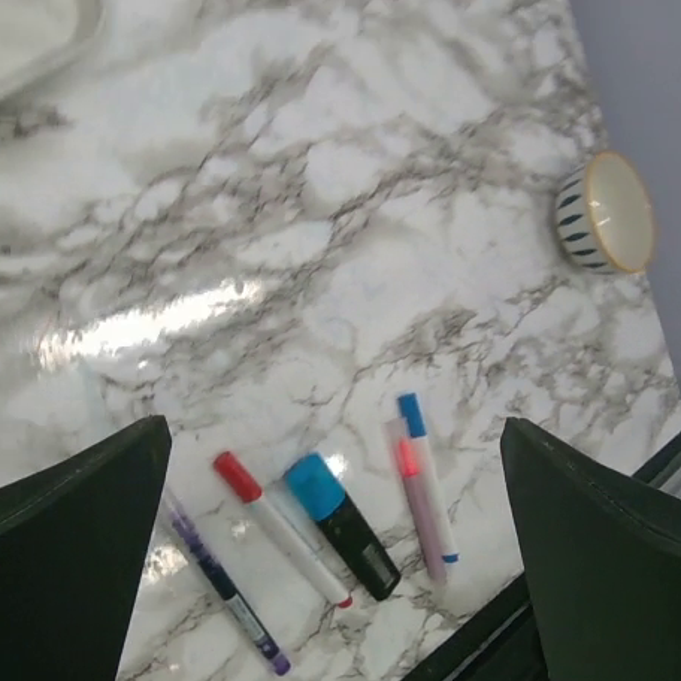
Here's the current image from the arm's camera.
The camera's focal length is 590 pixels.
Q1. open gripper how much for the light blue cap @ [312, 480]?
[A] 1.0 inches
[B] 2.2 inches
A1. [A] 1.0 inches

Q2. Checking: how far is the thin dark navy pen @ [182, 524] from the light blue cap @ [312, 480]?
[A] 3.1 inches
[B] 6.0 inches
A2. [A] 3.1 inches

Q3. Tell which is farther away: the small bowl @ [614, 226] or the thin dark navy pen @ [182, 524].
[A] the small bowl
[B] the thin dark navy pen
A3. [A] the small bowl

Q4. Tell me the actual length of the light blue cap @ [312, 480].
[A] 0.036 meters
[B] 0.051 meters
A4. [A] 0.036 meters

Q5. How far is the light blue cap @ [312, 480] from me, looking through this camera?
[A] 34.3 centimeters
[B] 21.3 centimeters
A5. [A] 34.3 centimeters

